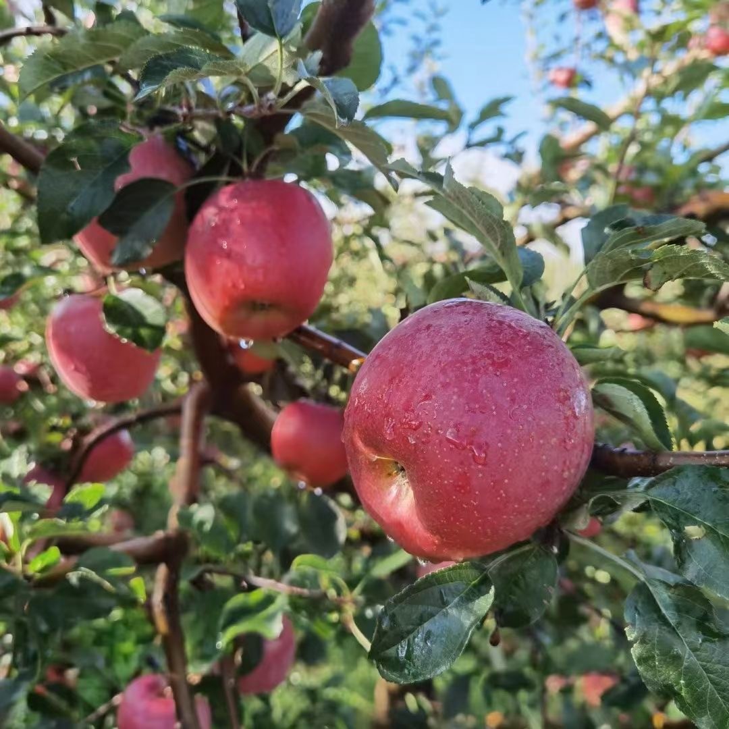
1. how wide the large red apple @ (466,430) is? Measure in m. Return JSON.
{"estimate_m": 0.081}
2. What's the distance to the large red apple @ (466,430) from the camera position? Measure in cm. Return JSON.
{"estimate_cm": 31.3}
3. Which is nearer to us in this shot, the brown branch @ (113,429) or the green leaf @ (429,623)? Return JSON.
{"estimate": "green leaf"}
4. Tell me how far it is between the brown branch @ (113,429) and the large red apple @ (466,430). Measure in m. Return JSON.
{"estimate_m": 0.432}
